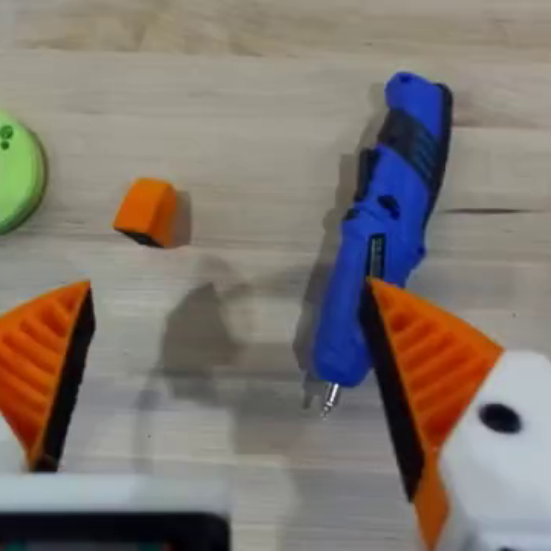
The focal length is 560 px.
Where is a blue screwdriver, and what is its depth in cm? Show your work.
Pixel: (401, 166)
Edges: (341, 238), (421, 258)
Size in the image = sqrt((421 - 341)^2 + (258 - 238)^2) = 82 px
Physical size: about 5.1 cm
Depth = focal length * physical size / size in the image = 560 * 5.1 / 82 = 34.8 cm
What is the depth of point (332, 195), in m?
0.39
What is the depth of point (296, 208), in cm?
38.7
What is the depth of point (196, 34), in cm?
39.8
